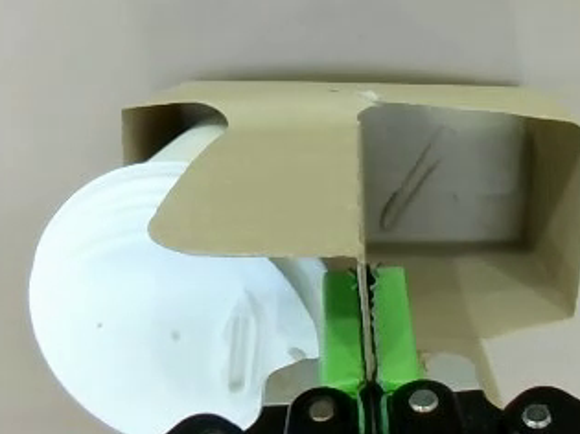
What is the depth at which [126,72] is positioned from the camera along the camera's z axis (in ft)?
1.149

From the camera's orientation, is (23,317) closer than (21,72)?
No

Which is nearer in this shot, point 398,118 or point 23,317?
point 398,118

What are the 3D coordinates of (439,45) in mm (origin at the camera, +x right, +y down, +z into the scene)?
(77, -89, 332)

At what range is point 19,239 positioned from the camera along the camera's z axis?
1.266ft

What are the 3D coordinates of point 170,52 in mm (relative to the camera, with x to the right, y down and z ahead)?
(-64, -87, 345)

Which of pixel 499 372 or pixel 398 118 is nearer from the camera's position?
pixel 398 118

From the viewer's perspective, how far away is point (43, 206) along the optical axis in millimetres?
378

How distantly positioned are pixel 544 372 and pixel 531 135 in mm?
149

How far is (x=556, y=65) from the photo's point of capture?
32.9cm

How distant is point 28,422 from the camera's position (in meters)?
0.429

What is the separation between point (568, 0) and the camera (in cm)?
31.8

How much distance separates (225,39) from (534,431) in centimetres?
28.2

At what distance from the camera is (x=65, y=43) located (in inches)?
13.68

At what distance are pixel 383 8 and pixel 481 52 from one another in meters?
0.056

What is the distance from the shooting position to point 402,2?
327mm

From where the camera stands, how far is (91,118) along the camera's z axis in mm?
359

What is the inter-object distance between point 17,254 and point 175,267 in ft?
0.792

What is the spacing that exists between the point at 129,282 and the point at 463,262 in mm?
213

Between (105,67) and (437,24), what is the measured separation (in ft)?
0.589

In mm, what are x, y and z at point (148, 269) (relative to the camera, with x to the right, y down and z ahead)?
(-41, 15, 189)
